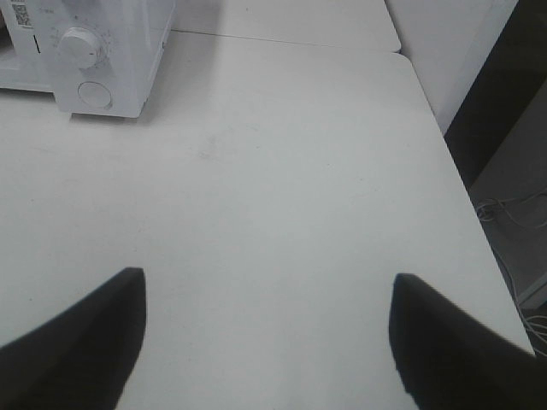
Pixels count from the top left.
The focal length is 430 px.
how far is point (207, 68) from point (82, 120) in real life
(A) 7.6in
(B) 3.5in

A

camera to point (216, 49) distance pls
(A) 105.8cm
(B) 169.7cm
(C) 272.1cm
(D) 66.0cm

D

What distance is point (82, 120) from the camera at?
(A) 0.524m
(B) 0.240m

A

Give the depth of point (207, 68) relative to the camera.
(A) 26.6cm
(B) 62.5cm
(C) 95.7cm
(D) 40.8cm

B

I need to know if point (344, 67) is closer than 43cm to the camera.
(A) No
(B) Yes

A

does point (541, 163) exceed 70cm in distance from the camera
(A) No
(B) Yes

B

